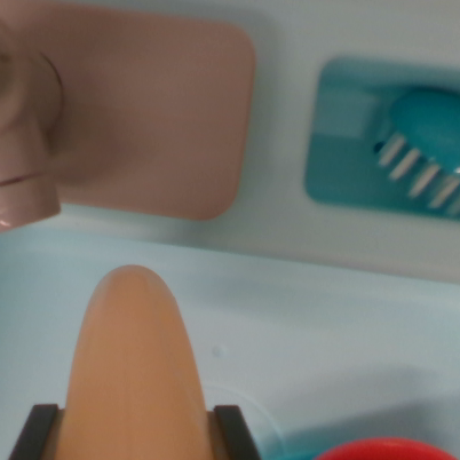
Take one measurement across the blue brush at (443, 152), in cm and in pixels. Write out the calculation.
True size ~ 3.4 cm
Edge pixels: (428, 206), (459, 95)
Apparent size = sqrt((459 - 428)**2 + (206 - 95)**2) = 115 px
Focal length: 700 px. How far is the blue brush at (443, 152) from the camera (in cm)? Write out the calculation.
Distance = focal length * true size / apparent size = 700 * 3.4 / 115 = 20.7 cm
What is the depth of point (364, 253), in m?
0.189
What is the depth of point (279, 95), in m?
0.187
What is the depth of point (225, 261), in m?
0.251
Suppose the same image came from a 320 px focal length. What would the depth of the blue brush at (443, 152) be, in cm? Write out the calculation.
Distance = focal length * true size / apparent size = 320 * 3.4 / 115 = 9.5 cm
